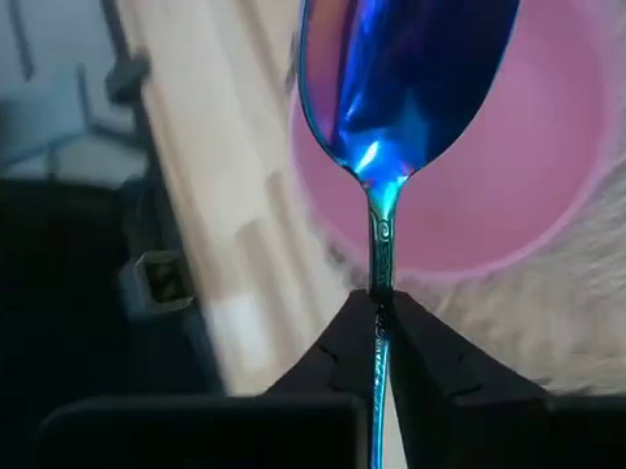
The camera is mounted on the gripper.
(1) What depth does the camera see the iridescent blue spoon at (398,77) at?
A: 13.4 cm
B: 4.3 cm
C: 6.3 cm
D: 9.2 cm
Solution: D
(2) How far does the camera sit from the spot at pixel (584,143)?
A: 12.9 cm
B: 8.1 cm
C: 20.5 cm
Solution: C
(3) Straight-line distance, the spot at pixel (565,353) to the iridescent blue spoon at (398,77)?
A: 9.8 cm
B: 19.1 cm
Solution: B
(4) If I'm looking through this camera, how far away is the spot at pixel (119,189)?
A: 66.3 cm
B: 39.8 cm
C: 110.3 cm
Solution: B
